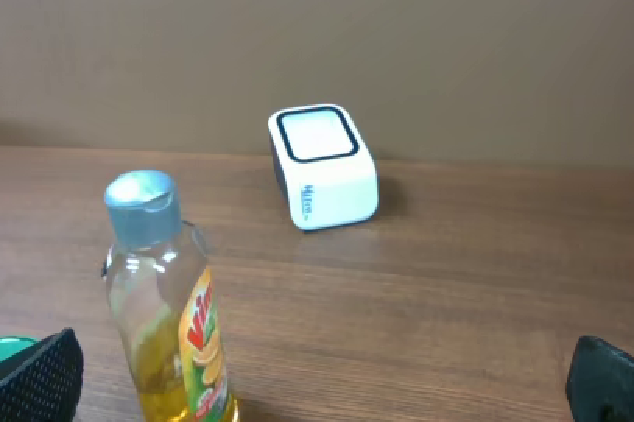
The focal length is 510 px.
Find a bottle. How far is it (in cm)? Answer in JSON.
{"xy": [159, 276], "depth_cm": 22.6}
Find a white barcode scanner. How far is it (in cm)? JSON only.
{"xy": [324, 165], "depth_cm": 48.3}
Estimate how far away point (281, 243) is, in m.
0.48
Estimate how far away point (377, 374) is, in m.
0.33
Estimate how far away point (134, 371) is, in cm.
24.7
